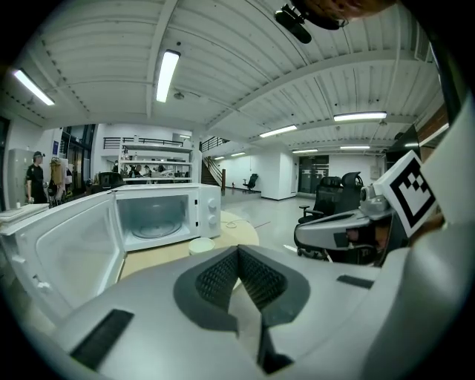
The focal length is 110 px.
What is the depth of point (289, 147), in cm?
529.5
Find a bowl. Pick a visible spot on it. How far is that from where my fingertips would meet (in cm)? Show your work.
Where the fingertips would meet: at (244, 242), depth: about 11.0 cm
Bowl: at (200, 245), depth: about 39.7 cm
Forward = object depth - fingertip depth = 39.7 - 11.0 = 28.7 cm
Right of the fingertips: about -14.5 cm
Down from the fingertips: about 15.5 cm
Distance = sqrt(forward^2 + right^2 + down^2) = sqrt(28.7^2 + (-14.5)^2 + 15.5^2) = 35.7 cm
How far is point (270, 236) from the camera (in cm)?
206.1
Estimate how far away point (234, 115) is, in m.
3.018
